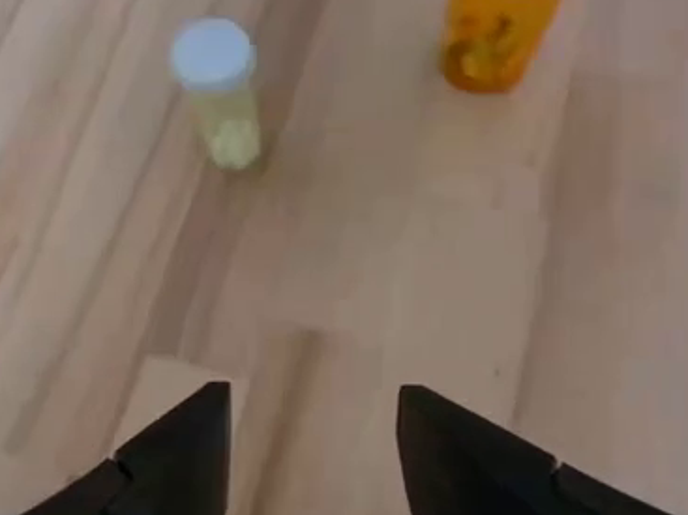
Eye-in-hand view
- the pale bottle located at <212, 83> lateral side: Left.
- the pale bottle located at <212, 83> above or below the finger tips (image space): Above.
